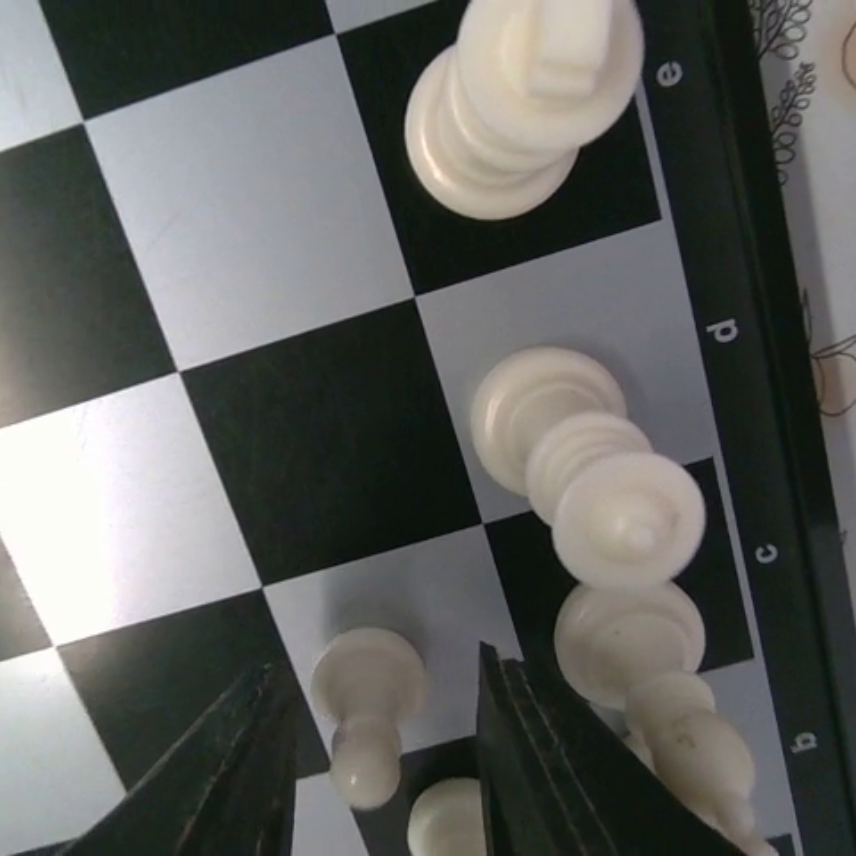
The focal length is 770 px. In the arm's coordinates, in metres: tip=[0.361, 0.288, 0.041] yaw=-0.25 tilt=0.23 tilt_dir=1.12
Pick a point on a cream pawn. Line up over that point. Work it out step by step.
Cream pawn: at (364, 724)
Where the gripper would land: (400, 685)
Offset right in the image ≈ -0.005 m
Offset up in the image ≈ -0.002 m
Image right, in the arm's axes = (cos(yaw), sin(yaw)) = (cos(-0.25), sin(-0.25)) = (0.969, -0.247)
Image up, in the arm's axes = (-sin(yaw), cos(yaw)) = (0.247, 0.969)
Move = offset right × image right + offset up × image up = -0.005 × (0.969, -0.247) + (-0.002) × (0.247, 0.969) = (-0.005, -0.001) m
New position = tip + move = (0.361, 0.288) + (-0.005, -0.001) = (0.356, 0.287) m
Distance to move = √((-0.005)² + (-0.001)²) = 0.005 m
Lined up before the move (within 0.02 m)? 0.005 < 0.02, so yes
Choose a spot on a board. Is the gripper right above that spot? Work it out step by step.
Board: at (74, 509)
Where the gripper would land: (400, 685)
Offset right in the image ≈ -0.044 m
Offset up in the image ≈ 0.022 m
Image right, in the arm's axes = (cos(yaw), sin(yaw)) = (cos(-0.25), sin(-0.25)) = (0.969, -0.247)
Image up, in the arm's axes = (-sin(yaw), cos(yaw)) = (0.247, 0.969)
Move = offset right × image right + offset up × image up = -0.044 × (0.969, -0.247) + 0.022 × (0.247, 0.969) = (-0.037, 0.032) m
New position = tip + move = (0.361, 0.288) + (-0.037, 0.032) = (0.324, 0.320) m
Distance to move = √((-0.037)² + 0.032²) = 0.049 m
Lined up (within 0.02 m)? 0.049 ≥ 0.02, so no
